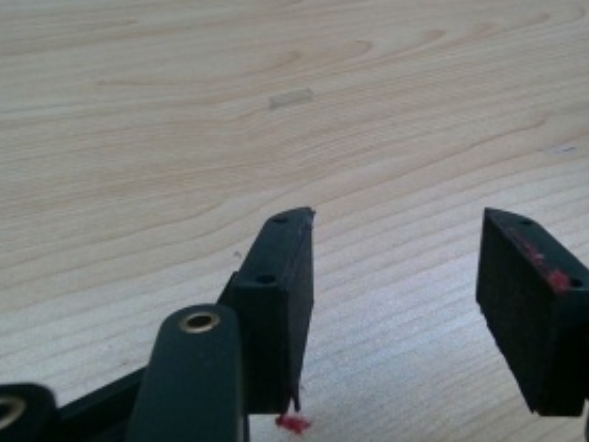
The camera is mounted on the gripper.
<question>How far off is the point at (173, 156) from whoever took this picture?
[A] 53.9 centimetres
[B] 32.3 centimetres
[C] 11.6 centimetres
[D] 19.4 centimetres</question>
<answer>[D] 19.4 centimetres</answer>
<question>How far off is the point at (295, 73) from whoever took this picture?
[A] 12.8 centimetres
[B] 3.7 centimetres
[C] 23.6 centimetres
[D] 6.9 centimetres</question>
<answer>[C] 23.6 centimetres</answer>
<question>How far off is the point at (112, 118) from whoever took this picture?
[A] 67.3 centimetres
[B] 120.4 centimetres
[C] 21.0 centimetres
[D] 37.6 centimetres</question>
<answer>[C] 21.0 centimetres</answer>
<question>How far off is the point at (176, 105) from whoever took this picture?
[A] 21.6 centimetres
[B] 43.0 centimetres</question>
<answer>[A] 21.6 centimetres</answer>
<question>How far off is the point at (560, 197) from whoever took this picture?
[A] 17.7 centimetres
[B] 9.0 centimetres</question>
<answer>[A] 17.7 centimetres</answer>
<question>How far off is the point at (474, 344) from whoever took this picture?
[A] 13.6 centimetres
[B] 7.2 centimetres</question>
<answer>[A] 13.6 centimetres</answer>
